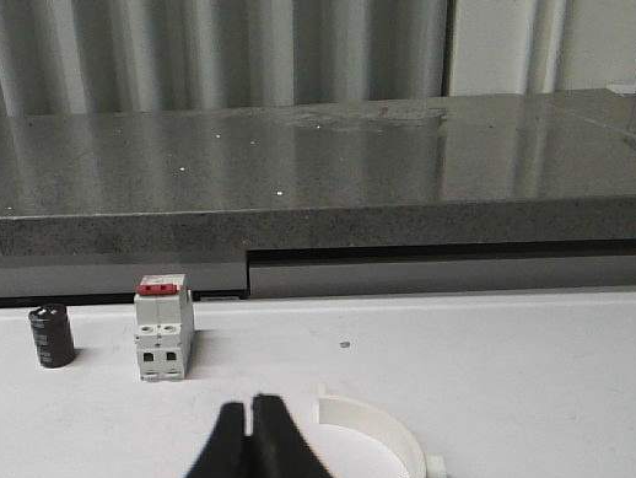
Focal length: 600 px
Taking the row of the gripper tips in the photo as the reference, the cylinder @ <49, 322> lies above it.
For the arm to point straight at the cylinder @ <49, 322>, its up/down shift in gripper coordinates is 13.1 cm down.
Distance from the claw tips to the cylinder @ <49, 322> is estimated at 40.2 cm.
